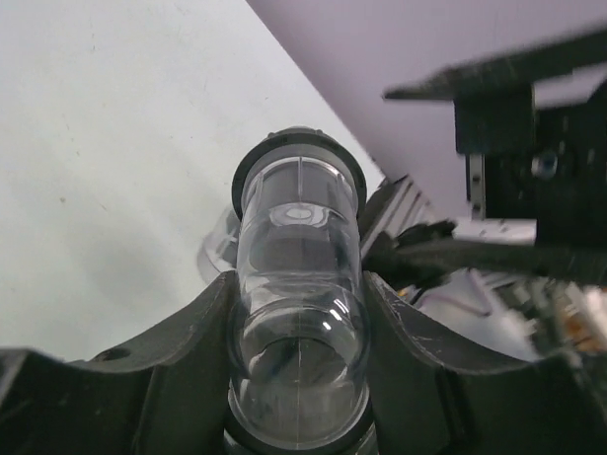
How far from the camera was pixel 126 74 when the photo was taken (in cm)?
47.4

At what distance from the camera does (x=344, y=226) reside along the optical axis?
5.82 inches

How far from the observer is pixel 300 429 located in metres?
0.11

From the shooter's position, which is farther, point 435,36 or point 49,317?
point 435,36

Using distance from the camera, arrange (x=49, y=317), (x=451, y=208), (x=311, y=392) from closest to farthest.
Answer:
(x=311, y=392)
(x=49, y=317)
(x=451, y=208)

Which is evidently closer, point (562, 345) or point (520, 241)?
point (520, 241)

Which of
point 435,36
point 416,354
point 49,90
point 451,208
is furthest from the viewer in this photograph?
point 451,208

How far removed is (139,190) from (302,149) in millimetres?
296

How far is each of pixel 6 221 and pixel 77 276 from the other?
0.07 metres

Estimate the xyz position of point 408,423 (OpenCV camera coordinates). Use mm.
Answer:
(21, 40, 77)

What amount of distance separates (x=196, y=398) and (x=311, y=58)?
0.81m

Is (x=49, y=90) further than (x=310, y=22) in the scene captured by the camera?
No

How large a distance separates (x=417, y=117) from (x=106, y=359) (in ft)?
2.54

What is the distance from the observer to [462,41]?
2.169ft

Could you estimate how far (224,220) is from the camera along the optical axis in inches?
18.68

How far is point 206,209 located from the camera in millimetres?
464

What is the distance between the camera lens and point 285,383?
109 mm

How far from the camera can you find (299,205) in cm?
14.7

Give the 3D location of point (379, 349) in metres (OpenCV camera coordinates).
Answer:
(0.021, 0.033, 0.105)

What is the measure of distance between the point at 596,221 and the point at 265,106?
50.9 cm

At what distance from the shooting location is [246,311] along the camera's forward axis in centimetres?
11.4

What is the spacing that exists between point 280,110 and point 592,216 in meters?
0.51

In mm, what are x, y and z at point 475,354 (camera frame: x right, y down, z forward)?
(33, 24, 73)
